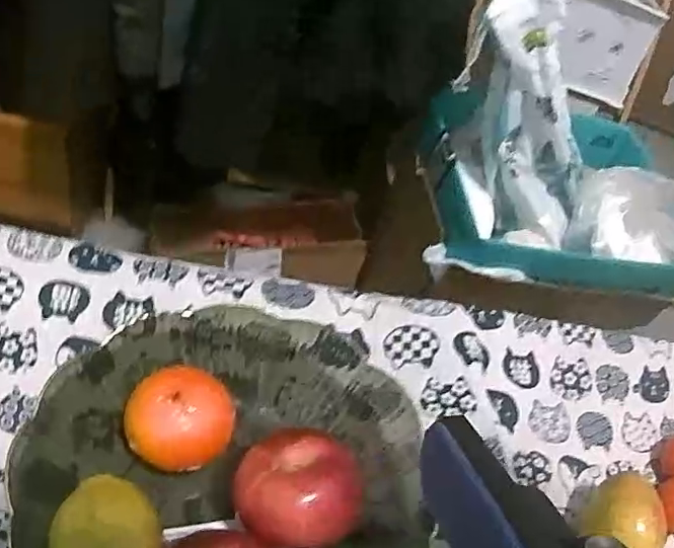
### Could you work out the distance between pixel (396, 373) and pixel (513, 146) (centimeters)? Round it. Digits only.
34

### What's farther from the viewpoint: pixel (396, 373) or pixel (501, 229)?
pixel (501, 229)

### Estimate the camera's range to pixel (624, 294). I need it in centimeters. Round it. Digits only.
69

### What's the depth to pixel (22, 536) (centimeters)? Round it. Digits only.
28

### What depth would a depth sensor at the camera report for pixel (453, 158) (centimeters)? Round it. Digits only.
66

### How far into the scene is pixel (513, 146), counting from the camera (centimeters)? Round it. Digits only.
66

### what is distance of pixel (253, 84) to the camera
I need it in centimeters. Round it. Digits only.
58

